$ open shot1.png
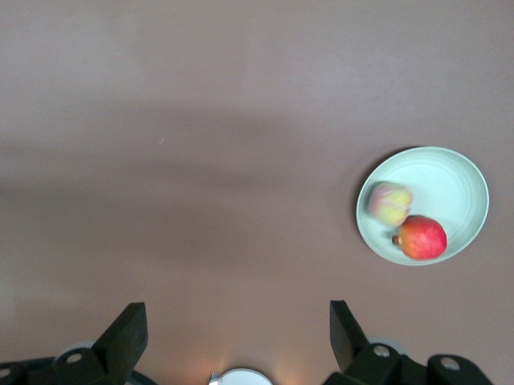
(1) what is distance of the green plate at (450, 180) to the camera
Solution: 562mm
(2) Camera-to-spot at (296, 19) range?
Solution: 514mm
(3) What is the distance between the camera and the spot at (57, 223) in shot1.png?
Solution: 686mm
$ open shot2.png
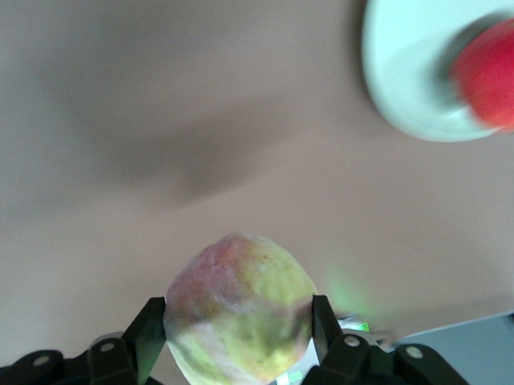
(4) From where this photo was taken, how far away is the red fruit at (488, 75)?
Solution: 225mm
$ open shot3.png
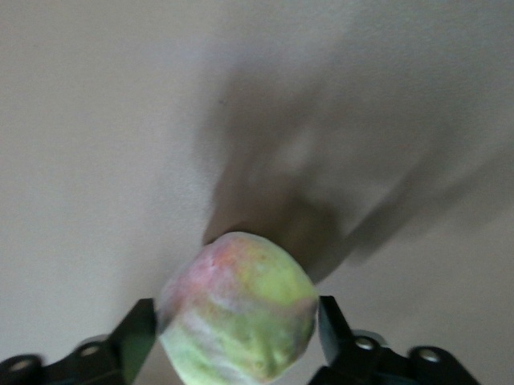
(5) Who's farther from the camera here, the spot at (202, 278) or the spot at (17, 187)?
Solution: the spot at (17, 187)
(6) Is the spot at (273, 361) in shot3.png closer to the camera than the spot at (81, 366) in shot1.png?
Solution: no
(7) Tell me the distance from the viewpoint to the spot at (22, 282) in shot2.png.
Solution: 399mm
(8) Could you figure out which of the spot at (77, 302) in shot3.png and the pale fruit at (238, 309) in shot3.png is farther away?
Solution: the spot at (77, 302) in shot3.png
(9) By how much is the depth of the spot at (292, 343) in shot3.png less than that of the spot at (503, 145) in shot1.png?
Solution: 409mm
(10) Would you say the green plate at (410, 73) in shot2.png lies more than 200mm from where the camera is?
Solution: yes
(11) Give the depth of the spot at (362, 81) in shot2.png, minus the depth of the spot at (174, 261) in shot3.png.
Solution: 74mm
